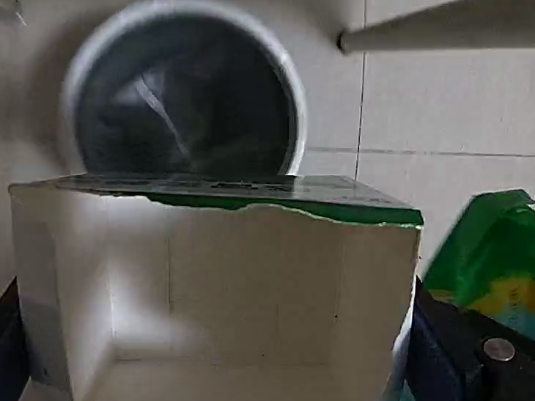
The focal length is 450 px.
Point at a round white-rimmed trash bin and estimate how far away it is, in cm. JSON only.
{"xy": [186, 83], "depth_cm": 62.9}
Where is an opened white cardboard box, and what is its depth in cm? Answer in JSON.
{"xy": [212, 333], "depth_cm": 12.5}
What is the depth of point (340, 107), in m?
0.776
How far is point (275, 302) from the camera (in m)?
0.122
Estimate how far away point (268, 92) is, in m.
0.500
